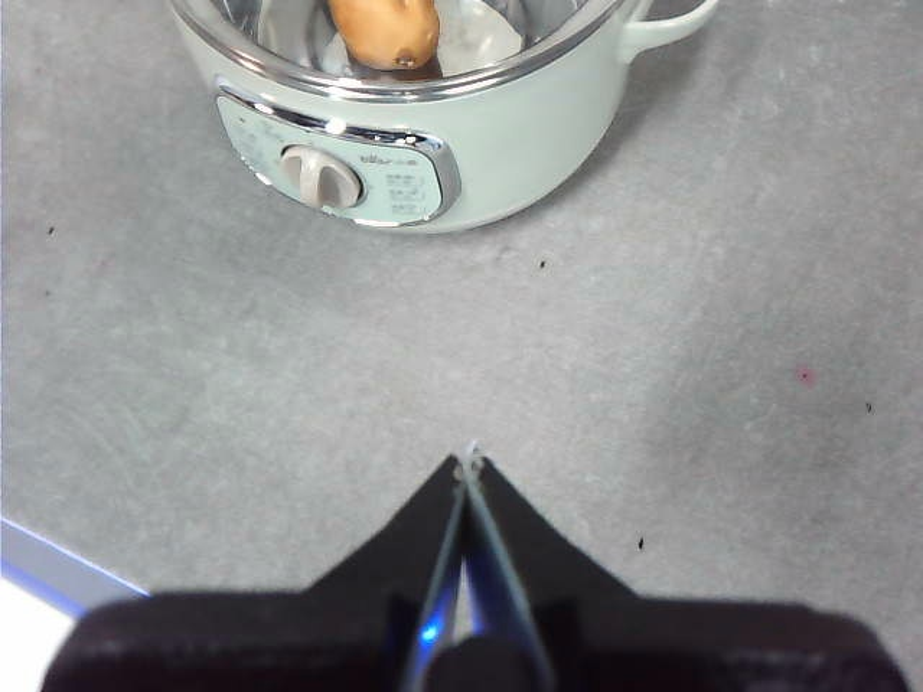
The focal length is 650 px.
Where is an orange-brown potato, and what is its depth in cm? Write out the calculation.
Location: (387, 28)
Opposite edges: (341, 35), (437, 35)
Apparent size = 437 − 341 = 96 px
Real size ≈ 5.1 cm
Distance from the camera = focal length × real size / apparent size = 650 × 5.1 / 96 = 34.5 cm
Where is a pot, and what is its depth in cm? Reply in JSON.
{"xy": [476, 144], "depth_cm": 30.0}
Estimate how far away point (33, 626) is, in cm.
33.4
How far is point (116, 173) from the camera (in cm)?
41.6
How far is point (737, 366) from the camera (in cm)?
36.9
